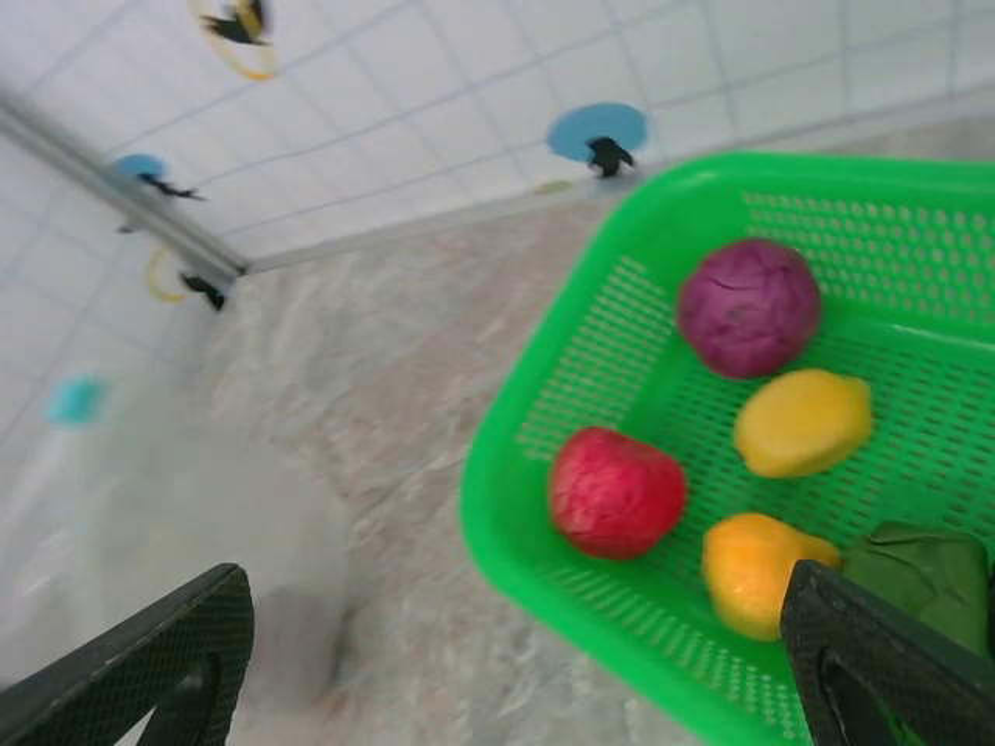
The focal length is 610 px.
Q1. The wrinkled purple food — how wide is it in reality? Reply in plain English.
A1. Width-wise, the wrinkled purple food comes in at 0.073 meters.

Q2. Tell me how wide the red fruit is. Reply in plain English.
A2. The red fruit measures 0.069 meters across.

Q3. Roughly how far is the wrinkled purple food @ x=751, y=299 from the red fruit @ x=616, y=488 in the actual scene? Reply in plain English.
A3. As the crow flies, the wrinkled purple food @ x=751, y=299 to the red fruit @ x=616, y=488 is 0.123 meters.

